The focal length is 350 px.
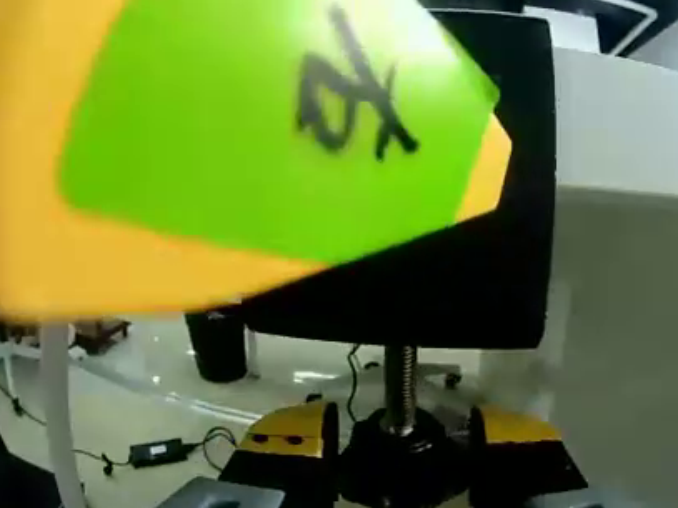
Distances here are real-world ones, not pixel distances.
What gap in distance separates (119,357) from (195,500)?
1.79 meters

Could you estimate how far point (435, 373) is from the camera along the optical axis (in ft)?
4.34

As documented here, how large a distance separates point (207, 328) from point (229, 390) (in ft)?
0.84

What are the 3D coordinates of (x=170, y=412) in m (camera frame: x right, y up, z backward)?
(-0.636, -0.567, -1.083)

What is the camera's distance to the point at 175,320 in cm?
195.9

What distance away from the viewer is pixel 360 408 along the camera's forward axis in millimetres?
1117

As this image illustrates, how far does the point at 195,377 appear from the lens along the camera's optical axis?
4.438 feet

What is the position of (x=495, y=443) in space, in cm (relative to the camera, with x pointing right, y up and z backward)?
(3.7, -4.9, -7.4)

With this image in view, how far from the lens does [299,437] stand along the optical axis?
0.09m

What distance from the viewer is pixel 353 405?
114.2 cm

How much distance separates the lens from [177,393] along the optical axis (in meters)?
1.21

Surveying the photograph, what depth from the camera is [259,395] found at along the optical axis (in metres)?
1.25

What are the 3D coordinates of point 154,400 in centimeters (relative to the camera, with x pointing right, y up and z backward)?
(-73.4, -55.5, -113.3)

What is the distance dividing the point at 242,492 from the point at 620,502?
0.08 metres

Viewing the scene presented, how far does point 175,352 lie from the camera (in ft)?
5.13
